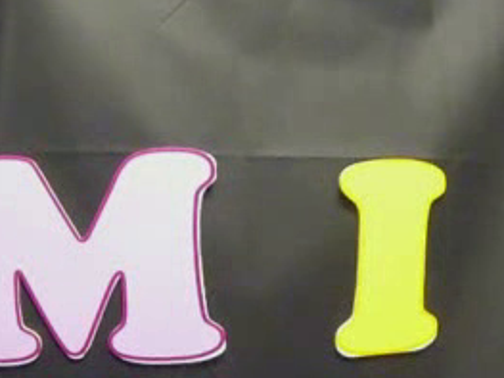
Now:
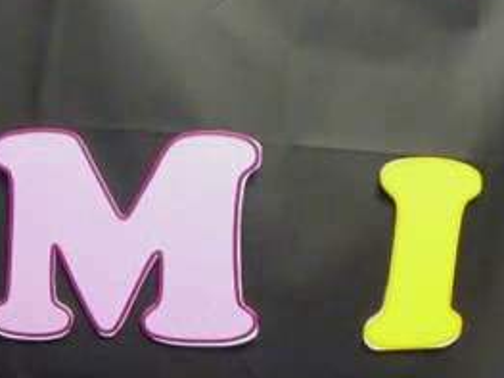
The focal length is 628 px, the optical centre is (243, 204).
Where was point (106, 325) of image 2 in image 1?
[74, 347]
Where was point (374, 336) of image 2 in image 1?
[347, 344]
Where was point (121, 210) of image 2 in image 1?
[80, 232]
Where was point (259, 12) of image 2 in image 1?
[208, 24]
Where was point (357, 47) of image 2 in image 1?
[308, 52]
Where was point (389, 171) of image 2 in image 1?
[349, 176]
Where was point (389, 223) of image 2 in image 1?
[353, 228]
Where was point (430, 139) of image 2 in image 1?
[389, 140]
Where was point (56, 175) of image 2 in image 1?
[14, 201]
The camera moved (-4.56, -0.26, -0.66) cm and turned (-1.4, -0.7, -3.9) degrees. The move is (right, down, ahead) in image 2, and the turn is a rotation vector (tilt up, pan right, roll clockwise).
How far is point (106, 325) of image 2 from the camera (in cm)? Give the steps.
In image 1: (74, 347)
Lens distortion: too large to triangulate
Estimated depth ≈ 79.7 cm
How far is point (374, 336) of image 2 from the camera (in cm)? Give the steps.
In image 1: (347, 344)
Lens distortion: too large to triangulate
Estimated depth ≈ 84.0 cm
